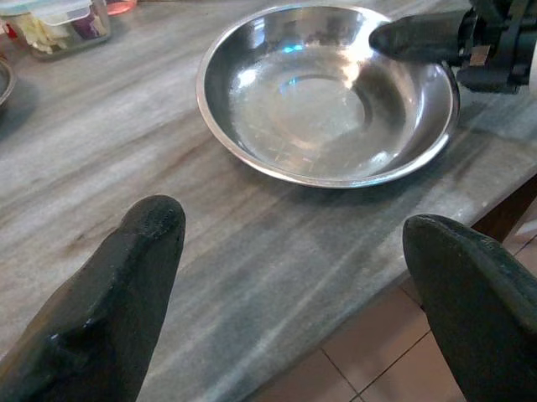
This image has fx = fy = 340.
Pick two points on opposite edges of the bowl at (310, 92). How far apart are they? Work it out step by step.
Actual size ≈ 15.8 cm
Edges: (197, 79), (457, 111)
Size in the image = sqrt((457 - 197)^2 + (111 - 79)^2) = 262 px
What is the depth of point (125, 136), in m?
0.247
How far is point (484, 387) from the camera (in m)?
0.067
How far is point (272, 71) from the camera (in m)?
0.262
